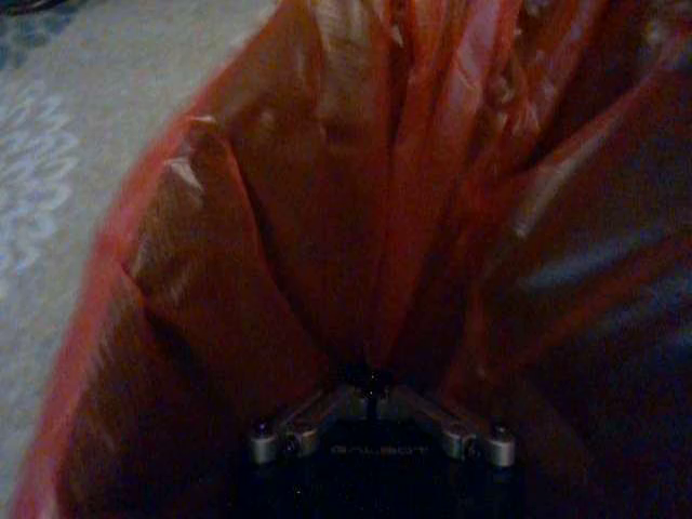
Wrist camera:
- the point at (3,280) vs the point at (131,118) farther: The point at (131,118).
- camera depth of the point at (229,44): 491 mm.
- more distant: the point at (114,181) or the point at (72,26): The point at (72,26).
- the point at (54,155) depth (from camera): 435 mm.
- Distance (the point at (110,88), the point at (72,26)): 135 mm.
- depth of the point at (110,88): 471 mm.
